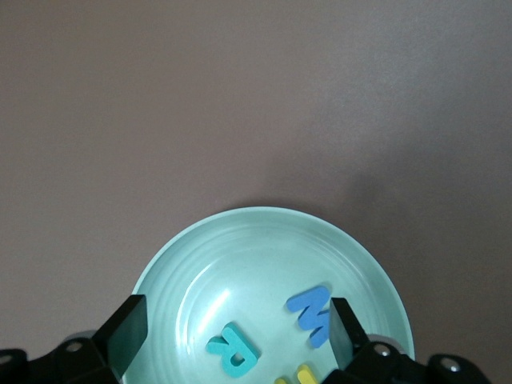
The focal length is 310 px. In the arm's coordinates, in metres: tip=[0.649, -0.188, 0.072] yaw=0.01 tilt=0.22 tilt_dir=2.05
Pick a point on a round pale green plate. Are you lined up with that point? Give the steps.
Round pale green plate: at (234, 268)
Where the gripper would land: (254, 287)
Offset right in the image ≈ -0.016 m
Offset up in the image ≈ 0.014 m
Image right, in the arm's axes = (cos(yaw), sin(yaw)) = (cos(0.01), sin(0.01)) = (1.000, 0.010)
Image up, in the arm's axes = (-sin(yaw), cos(yaw)) = (-0.010, 1.000)
Move = offset right × image right + offset up × image up = -0.016 × (1.000, 0.010) + 0.014 × (-0.010, 1.000) = (-0.016, 0.014) m
New position = tip + move = (0.649, -0.188) + (-0.016, 0.014) = (0.633, -0.174) m
Distance to move = √((-0.016)² + 0.014²) = 0.021 m
Lined up (within 0.02 m)? 0.021 ≥ 0.02, so no
